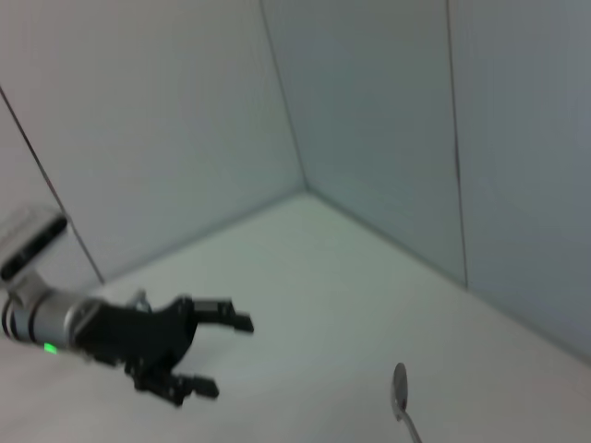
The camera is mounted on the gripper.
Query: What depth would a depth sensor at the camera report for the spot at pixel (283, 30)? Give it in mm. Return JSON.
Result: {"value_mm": 803}
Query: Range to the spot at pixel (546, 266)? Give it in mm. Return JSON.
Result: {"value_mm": 560}
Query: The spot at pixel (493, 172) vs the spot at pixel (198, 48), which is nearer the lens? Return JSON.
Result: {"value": "spot at pixel (493, 172)"}
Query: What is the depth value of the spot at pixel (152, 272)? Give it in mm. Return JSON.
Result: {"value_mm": 856}
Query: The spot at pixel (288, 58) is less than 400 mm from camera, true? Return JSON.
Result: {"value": false}
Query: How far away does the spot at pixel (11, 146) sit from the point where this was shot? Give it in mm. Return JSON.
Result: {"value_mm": 755}
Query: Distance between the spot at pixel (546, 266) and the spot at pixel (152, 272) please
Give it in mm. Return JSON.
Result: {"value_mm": 556}
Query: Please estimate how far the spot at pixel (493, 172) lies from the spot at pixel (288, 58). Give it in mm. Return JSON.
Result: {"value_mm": 395}
